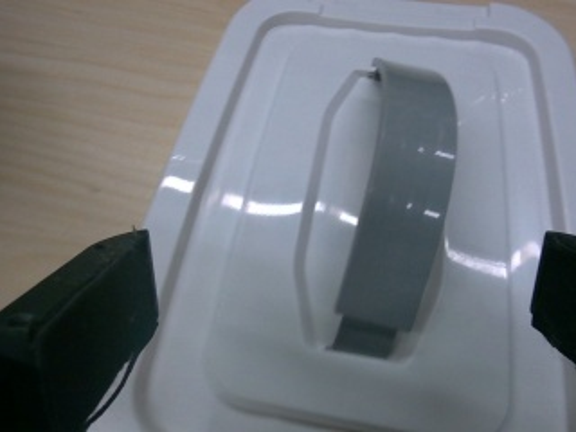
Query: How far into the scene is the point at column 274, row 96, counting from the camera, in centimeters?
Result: about 18.6 cm
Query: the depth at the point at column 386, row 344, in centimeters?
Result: about 12.4 cm
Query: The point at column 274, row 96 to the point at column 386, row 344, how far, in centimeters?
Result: about 12.2 cm
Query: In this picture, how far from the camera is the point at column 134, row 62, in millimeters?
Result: about 211 mm
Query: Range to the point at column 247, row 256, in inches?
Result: about 5.9 in
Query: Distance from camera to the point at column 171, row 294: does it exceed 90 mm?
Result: yes
